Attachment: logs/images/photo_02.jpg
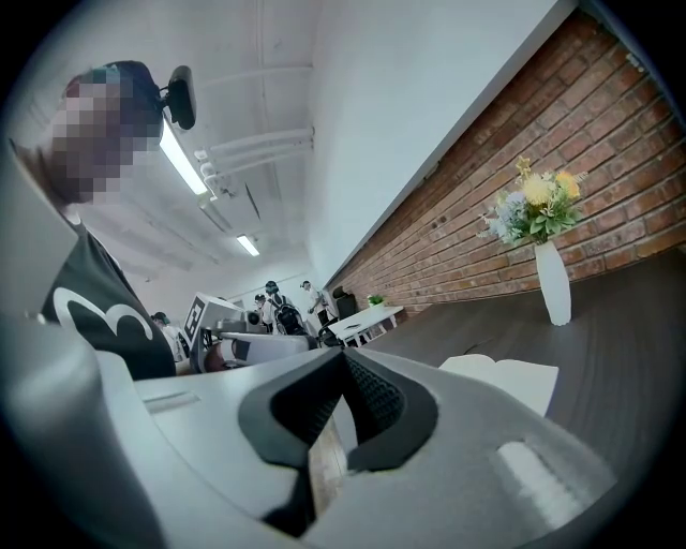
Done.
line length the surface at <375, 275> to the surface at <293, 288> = 3.41m
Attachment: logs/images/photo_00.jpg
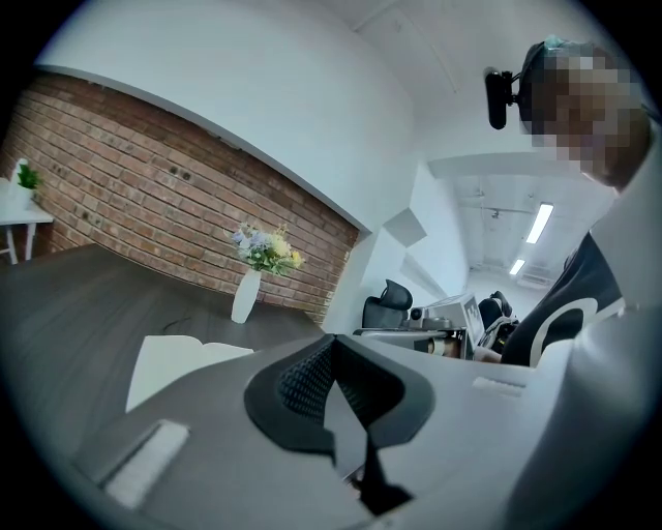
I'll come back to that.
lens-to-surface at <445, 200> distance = 1.94m
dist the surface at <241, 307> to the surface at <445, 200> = 2.69m
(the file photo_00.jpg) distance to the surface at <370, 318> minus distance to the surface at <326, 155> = 0.15m
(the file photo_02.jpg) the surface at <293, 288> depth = 4.52m
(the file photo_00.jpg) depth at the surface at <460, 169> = 0.88m
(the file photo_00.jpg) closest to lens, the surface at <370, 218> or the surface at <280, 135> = the surface at <280, 135>
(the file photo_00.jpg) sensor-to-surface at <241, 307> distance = 0.51m
